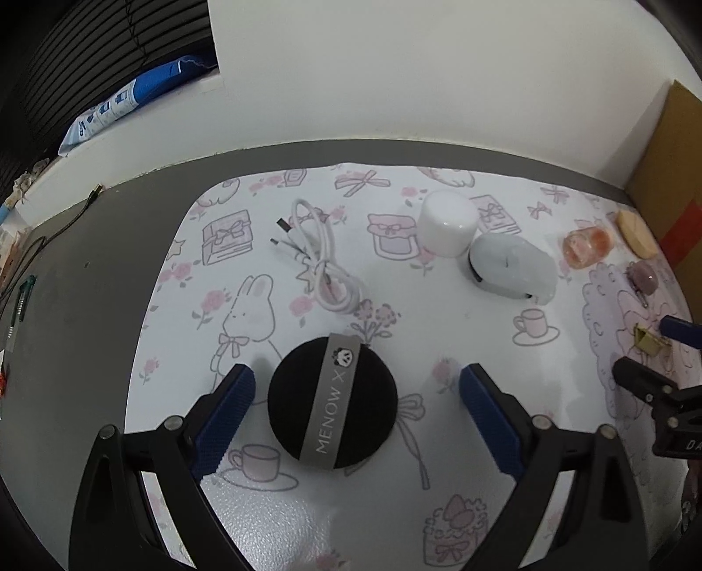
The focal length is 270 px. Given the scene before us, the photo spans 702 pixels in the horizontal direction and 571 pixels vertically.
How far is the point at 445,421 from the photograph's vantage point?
0.341 feet

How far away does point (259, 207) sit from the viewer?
174mm

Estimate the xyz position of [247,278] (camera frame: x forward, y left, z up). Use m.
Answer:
(0.143, 0.062, 0.007)

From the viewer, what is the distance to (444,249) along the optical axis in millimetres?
146

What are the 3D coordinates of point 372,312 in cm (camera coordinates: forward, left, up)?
(13.2, -0.7, -1.1)

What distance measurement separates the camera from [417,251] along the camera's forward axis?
0.15 metres

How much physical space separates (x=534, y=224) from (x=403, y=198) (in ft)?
0.34

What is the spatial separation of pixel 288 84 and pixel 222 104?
6.4cm

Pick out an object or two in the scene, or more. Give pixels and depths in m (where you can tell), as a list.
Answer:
- black round powder puff (333, 402): 0.095 m
- coiled white cable (320, 259)
- grey table (88, 307)

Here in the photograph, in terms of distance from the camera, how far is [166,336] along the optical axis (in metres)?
0.12

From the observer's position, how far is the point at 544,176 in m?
0.21

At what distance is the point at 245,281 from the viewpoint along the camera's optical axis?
14.2 cm

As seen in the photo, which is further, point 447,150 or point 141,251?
point 447,150

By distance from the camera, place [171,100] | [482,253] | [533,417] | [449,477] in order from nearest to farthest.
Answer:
[533,417] → [449,477] → [482,253] → [171,100]

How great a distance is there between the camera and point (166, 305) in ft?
0.44

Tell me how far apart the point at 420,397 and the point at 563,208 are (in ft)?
0.70

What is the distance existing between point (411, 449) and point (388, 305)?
0.229ft

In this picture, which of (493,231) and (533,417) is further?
(493,231)
